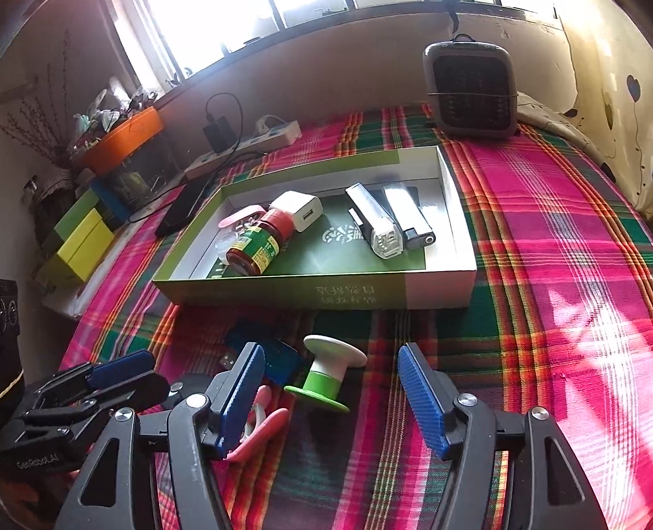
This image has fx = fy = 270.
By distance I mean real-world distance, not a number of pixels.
Q: Between the spot at pixel column 319, row 434 and the spot at pixel column 246, row 134, how far is it? Reply in plain English.
A: A string stretched from the spot at pixel column 246, row 134 to the spot at pixel column 319, row 434 would measure 59.4cm.
Q: need distance the spot at pixel column 408, row 237 to the spot at pixel column 285, row 321
Reply in plain English.
A: The distance from the spot at pixel column 408, row 237 to the spot at pixel column 285, row 321 is 10.0cm.
Q: Which one is closer up, the spot at pixel column 319, row 434 or the spot at pixel column 341, row 190? Reply in plain English.
A: For the spot at pixel column 319, row 434 versus the spot at pixel column 341, row 190, closer to the camera is the spot at pixel column 319, row 434.
Q: Of the spot at pixel column 534, row 337 and the spot at pixel column 246, row 134, which one is farther from the camera? Reply in plain English.
A: Of the spot at pixel column 246, row 134 and the spot at pixel column 534, row 337, the more remote from the camera is the spot at pixel column 246, row 134.
